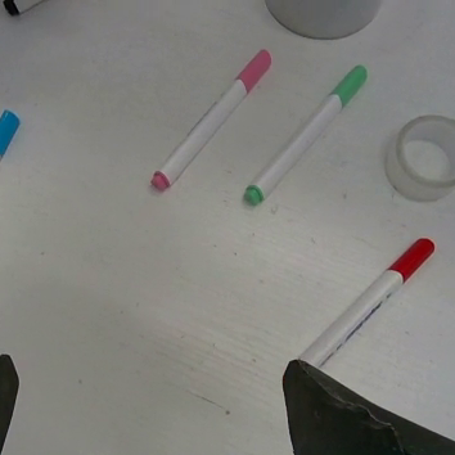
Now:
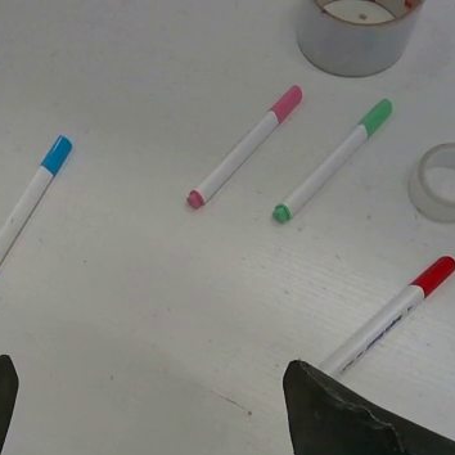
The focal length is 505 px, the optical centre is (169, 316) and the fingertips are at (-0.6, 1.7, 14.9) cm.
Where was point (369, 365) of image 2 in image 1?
[348, 356]
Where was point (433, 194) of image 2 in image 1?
[411, 171]
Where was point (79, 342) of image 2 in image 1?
[41, 344]
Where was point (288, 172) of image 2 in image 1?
[259, 149]
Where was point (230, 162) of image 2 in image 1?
[196, 138]
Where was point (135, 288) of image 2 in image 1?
[99, 282]
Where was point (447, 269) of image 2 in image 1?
[426, 251]
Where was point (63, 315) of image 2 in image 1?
[22, 315]
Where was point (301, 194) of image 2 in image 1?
[273, 173]
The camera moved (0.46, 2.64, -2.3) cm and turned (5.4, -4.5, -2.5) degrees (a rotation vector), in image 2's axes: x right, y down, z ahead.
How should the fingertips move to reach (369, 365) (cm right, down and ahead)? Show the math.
Match in image 1: (348, 356)
Lens distortion: small
Corrected for the turn = (348, 356) rotated by (-5.4, 4.5, 2.5) degrees = (394, 416)
Disparity in y = 416 - 365 = 51 px
Pixels from centre = 416 - 316 = 100 px
Depth = (focal length · move down - pixels from centre · move ahead) / disparity = (505 · 2.64 - 100 · (-2.3)) / 51 = (1333.2 - (-230)) / 51 = 1563.2 / 51 = 30.7 cm
Right of the camera = (x - centre x) · depth / focal length = (369 - 169) · 30.7 / 505 = 12.2 cm
Down from the camera = (y - centre y) · depth / focal length = (365 - 316) · 30.7 / 505 = 3.0 cm
Offset = (right, down, depth) - fingertips = (12.2, 3.0, 30.7) - (-0.6, 1.7, 14.9) = (12.8, 1.3, 15.8) cm
Between the fingers? no
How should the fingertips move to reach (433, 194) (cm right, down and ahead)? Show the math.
Match in image 1: (411, 171)
Lens distortion: small
Corrected for the turn = (411, 171) rotated by (-5.4, 4.5, 2.5) degrees = (461, 228)
Disparity in y = 228 - 194 = 34 px
Pixels from centre = 228 - 316 = -88 px
Depth = (focal length · move down - pixels from centre · move ahead) / disparity = (505 · 2.64 - (-88) · (-2.3)) / 34 = (1333.2 - 202.4) / 34 = 1130.8 / 34 = 33.3 cm
Right of the camera ≈ 17.6 cm
Down from the camera ≈ -8.1 cm
Offset = (right, down, depth) - fingertips = (17.6, -8.1, 33.3) - (-0.6, 1.7, 14.9) = (18.2, -9.8, 18.4) cm
Between the fingers? no
